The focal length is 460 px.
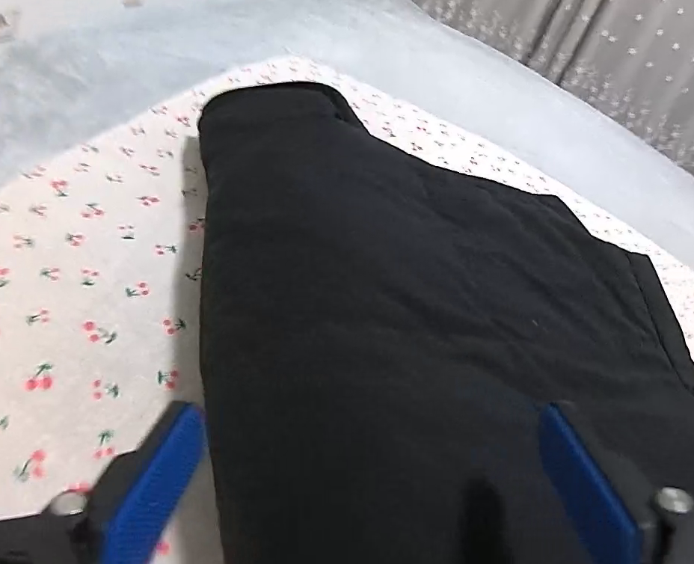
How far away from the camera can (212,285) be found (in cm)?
16.5

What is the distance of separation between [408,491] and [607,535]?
58 millimetres

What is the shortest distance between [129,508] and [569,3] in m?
2.215

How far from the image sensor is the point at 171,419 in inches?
3.89

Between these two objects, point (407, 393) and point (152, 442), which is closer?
point (152, 442)

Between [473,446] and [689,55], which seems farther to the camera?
[689,55]

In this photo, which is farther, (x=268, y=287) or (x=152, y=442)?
(x=268, y=287)

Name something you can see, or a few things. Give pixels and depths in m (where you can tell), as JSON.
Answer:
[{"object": "black padded garment", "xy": [410, 352], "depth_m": 0.150}, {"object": "pale grey blanket", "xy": [463, 60]}]

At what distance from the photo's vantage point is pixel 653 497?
64mm

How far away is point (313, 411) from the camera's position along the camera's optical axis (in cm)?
12.5

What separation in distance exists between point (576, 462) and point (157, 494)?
0.088 metres

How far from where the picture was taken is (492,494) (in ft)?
0.386

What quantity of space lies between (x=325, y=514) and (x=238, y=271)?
92mm

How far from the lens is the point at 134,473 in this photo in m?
0.078

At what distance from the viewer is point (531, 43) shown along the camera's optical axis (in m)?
1.738

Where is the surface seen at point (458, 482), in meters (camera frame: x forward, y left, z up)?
(0.118, -0.031, -0.057)

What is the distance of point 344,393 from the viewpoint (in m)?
0.130

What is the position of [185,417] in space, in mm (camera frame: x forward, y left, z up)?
(101, 39, -32)
